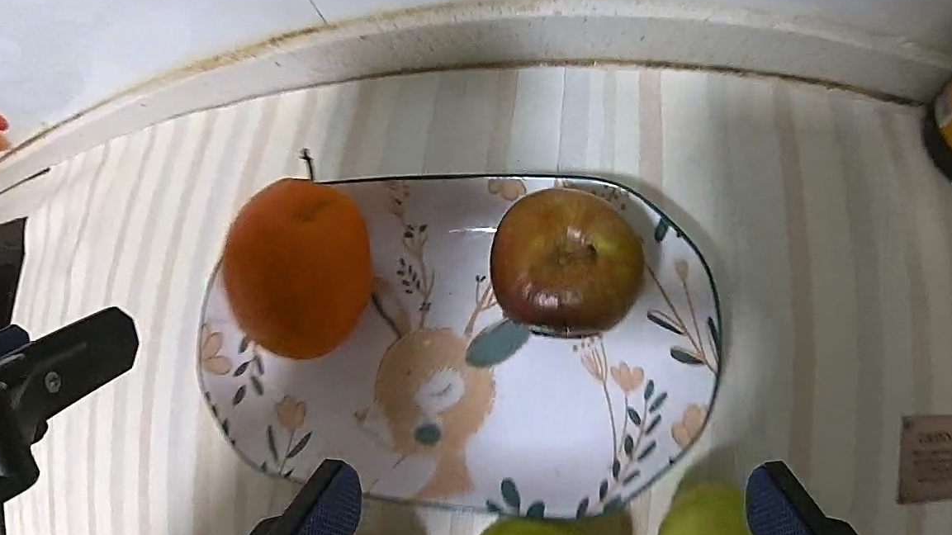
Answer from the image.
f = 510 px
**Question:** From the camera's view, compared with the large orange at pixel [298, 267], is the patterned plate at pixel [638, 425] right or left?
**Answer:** right

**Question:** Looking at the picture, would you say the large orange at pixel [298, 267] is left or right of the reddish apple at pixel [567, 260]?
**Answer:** left

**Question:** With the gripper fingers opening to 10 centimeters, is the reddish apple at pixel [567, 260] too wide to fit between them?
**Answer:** No.

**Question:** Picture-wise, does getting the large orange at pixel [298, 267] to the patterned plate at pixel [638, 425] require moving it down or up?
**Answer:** down

